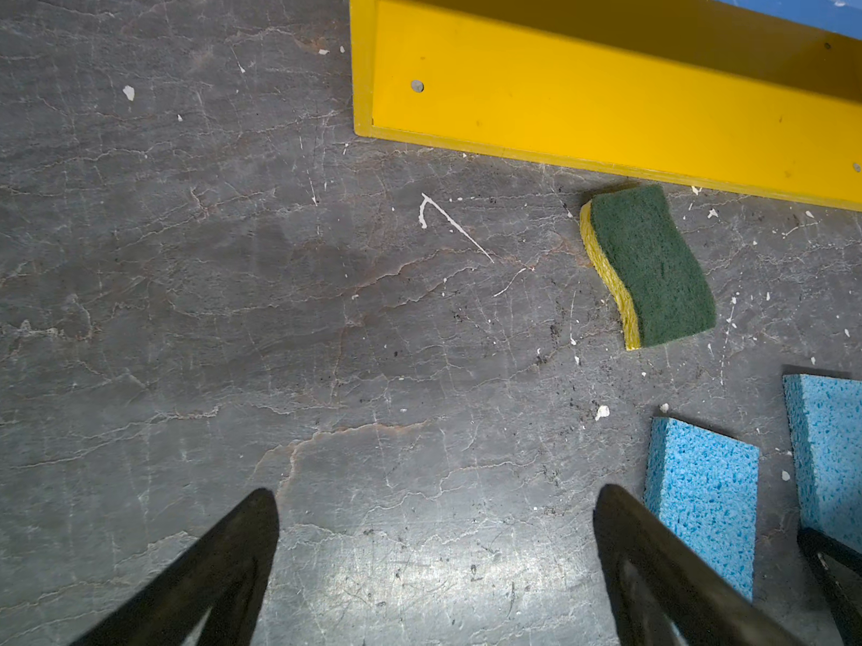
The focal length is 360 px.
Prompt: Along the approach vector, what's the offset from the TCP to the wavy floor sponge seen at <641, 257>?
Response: 19.0 cm.

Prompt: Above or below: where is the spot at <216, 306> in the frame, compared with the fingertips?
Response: Above.

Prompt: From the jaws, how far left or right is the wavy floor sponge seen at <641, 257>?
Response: Right: 14.9 cm.

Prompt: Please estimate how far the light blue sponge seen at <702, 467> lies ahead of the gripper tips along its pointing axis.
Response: 11.4 cm.

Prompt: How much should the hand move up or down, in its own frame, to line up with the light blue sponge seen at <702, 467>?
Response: Down: 11.6 cm.

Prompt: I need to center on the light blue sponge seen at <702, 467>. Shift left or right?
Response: Right.

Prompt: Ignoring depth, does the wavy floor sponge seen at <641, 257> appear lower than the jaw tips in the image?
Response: No.

